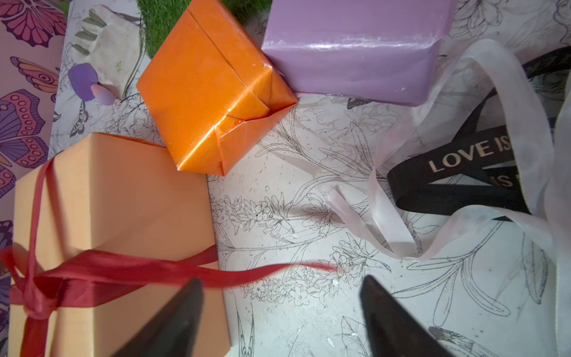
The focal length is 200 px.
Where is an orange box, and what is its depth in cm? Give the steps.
Location: (217, 94)
Endpoints: (161, 135), (253, 42)
Size in pixels = sqrt((253 - 161)^2 + (135 - 42)^2) = 131 px
True size ≈ 13.1 cm
Depth = focal length * true size / size in pixels = 200 * 13.1 / 131 = 20.0 cm
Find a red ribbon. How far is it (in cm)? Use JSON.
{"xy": [94, 278], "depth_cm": 15.3}
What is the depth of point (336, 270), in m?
0.208
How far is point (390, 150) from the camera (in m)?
0.198
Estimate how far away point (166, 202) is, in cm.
21.6
